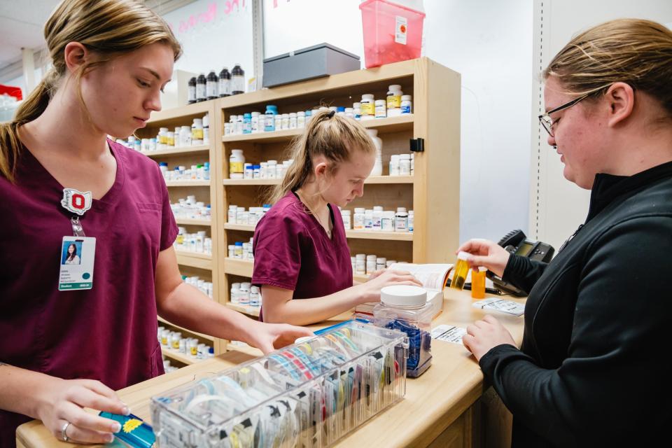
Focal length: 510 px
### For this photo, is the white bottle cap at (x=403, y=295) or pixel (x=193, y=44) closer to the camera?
the white bottle cap at (x=403, y=295)

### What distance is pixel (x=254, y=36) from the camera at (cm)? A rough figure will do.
around 274 centimetres

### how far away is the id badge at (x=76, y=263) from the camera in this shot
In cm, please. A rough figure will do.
around 88 centimetres

